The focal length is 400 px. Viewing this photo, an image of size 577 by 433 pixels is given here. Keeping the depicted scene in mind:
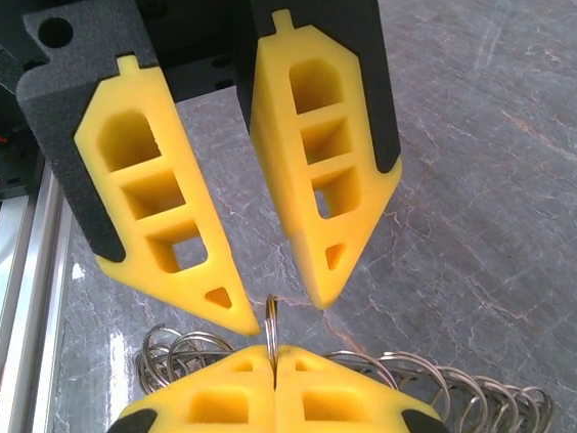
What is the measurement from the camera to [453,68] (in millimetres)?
419

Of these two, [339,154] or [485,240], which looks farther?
[485,240]

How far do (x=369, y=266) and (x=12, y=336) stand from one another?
24.1cm

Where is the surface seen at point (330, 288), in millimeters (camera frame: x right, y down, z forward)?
(10, 17, 95)

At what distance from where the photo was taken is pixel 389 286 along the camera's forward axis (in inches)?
10.45

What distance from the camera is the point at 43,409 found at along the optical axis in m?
0.226

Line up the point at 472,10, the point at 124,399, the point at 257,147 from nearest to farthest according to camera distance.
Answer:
the point at 257,147, the point at 124,399, the point at 472,10

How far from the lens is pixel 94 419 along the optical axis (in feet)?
0.723

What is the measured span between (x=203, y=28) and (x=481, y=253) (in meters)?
0.246

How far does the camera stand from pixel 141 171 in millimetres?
80

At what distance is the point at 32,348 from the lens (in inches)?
9.81

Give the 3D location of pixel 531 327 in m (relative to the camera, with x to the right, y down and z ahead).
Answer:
(0.147, 0.067, 0.244)

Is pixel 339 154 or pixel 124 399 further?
pixel 124 399

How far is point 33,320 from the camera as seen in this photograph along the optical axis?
26.1cm

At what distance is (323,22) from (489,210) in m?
0.263

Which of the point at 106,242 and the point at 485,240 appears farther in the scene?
the point at 485,240

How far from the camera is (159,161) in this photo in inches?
3.16

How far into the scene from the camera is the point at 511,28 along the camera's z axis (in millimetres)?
464

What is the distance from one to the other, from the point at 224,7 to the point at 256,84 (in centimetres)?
2.1

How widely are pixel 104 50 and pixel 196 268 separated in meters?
0.047

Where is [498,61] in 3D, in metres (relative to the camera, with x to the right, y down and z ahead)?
(0.221, -0.162, 0.422)

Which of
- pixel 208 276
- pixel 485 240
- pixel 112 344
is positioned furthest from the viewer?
pixel 485 240
